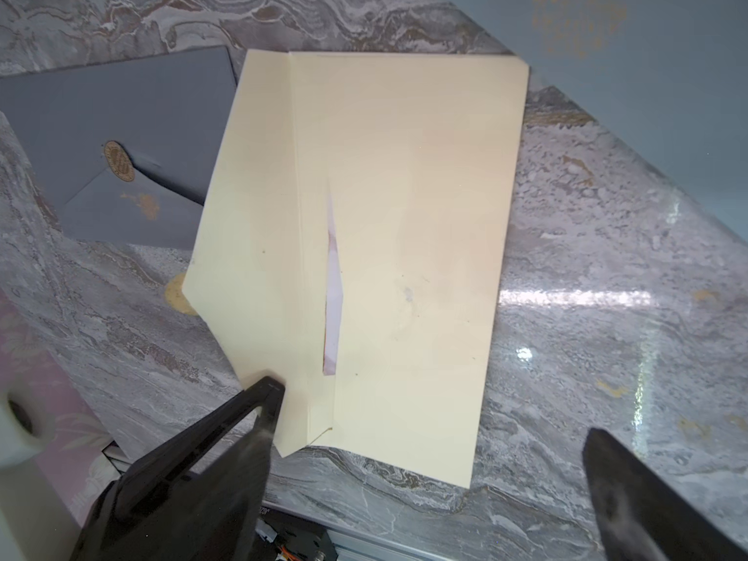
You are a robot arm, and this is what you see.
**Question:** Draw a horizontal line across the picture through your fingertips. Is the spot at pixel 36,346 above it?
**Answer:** yes

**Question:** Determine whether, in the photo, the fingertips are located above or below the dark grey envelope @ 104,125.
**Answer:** below

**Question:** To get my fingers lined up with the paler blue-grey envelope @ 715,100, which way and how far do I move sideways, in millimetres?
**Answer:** right by 100 mm

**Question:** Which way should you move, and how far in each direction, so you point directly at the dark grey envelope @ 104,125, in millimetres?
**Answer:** left by 207 mm; up by 67 mm

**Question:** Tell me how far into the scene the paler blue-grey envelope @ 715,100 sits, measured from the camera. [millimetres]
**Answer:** ~113 mm

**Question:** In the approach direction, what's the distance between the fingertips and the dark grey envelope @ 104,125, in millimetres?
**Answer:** ~161 mm

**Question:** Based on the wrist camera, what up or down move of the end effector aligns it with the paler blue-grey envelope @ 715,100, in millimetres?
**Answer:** up by 84 mm

